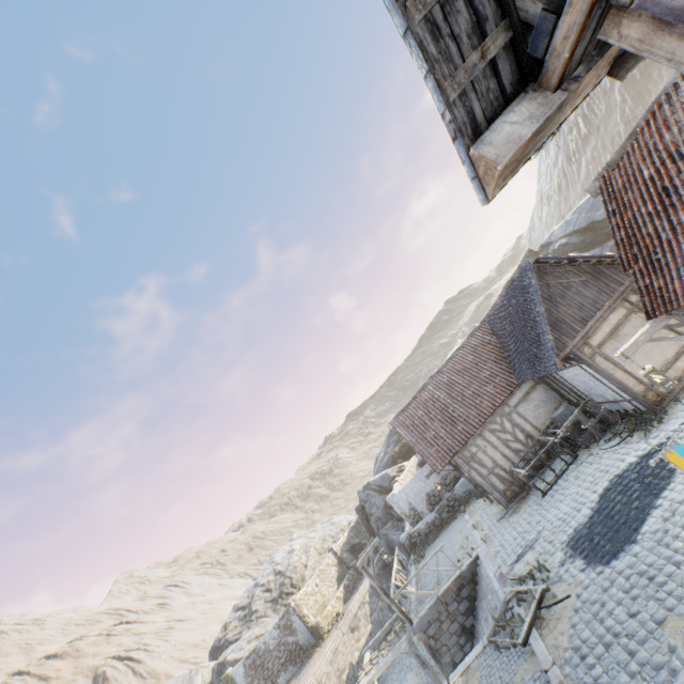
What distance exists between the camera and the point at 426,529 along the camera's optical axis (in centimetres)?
2031

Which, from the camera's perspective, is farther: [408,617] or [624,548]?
[408,617]

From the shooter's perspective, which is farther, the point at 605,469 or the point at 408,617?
the point at 408,617

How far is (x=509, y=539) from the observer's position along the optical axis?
12.4 meters

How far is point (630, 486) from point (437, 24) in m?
11.5

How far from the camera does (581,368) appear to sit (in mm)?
11703

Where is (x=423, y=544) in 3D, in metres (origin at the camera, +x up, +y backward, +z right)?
(-11.91, -20.11, 4.81)

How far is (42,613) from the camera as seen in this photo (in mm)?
73000

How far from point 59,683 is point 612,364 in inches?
2958

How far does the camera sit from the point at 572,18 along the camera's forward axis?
184cm

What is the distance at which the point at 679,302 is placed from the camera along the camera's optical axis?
21.9ft

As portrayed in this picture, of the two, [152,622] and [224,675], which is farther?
[152,622]

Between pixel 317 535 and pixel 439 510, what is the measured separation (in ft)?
78.1

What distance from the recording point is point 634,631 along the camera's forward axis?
20.0 ft

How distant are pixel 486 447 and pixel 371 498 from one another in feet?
63.6

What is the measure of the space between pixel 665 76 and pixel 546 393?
275ft

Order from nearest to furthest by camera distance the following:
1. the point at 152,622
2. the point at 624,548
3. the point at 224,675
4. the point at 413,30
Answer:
1. the point at 413,30
2. the point at 624,548
3. the point at 224,675
4. the point at 152,622

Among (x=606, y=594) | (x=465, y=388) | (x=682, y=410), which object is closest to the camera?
(x=606, y=594)

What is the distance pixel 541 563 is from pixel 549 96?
1121 cm

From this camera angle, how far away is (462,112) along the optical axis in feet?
7.17

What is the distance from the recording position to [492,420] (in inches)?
595

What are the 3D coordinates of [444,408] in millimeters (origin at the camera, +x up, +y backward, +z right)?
(-3302, -16906, 5045)

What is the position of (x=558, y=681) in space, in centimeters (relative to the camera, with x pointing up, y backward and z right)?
(-646, -652, 412)
